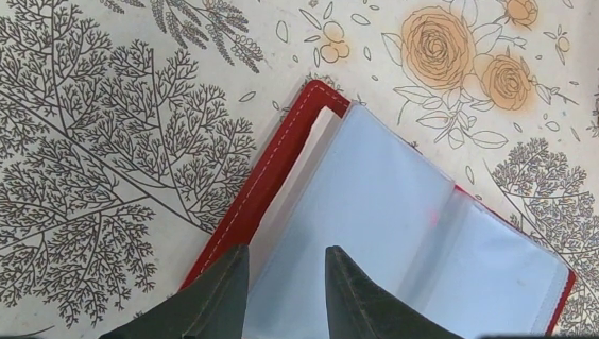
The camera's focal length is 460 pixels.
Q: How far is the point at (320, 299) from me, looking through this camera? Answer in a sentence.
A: The point at (320, 299) appears at a camera distance of 16.6 cm.
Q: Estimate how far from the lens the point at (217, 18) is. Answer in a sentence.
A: The range from the camera to the point at (217, 18) is 18.2 cm.
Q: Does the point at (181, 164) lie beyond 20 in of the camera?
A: no
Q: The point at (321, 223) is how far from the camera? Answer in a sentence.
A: The estimated depth of the point at (321, 223) from the camera is 16.8 cm.
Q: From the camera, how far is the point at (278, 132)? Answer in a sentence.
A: In this image, the depth of the point at (278, 132) is roughly 18.2 cm.
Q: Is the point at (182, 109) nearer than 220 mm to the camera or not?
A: yes
